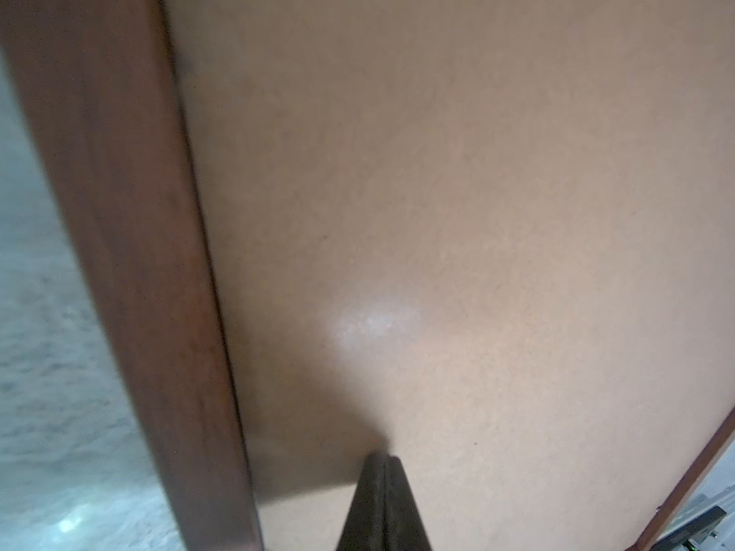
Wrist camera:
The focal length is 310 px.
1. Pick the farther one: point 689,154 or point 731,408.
point 731,408
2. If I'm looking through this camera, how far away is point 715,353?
13.8 centimeters
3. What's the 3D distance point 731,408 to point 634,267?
18.3 centimeters
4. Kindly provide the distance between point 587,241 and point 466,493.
9.8 centimeters
